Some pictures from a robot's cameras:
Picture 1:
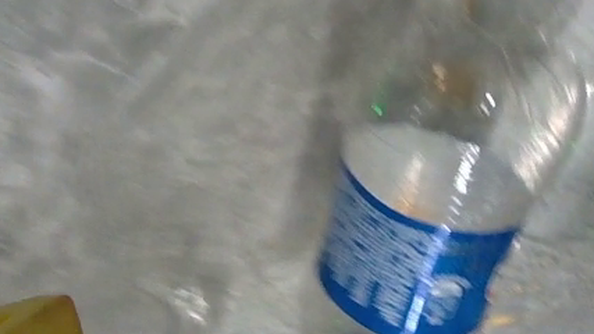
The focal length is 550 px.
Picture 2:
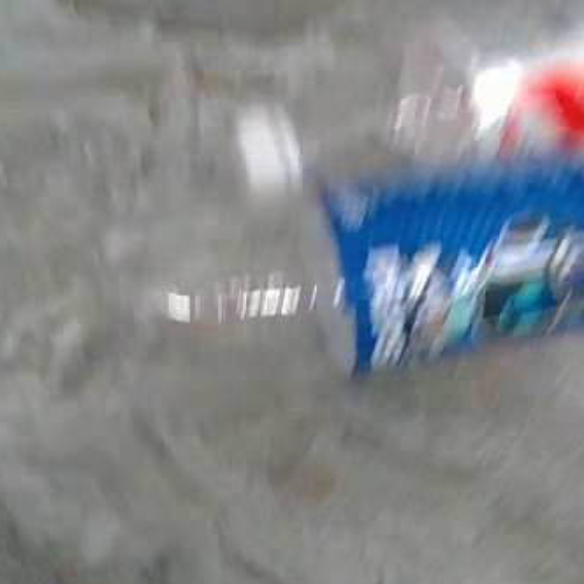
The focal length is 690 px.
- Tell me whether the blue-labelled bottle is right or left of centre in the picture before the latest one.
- right
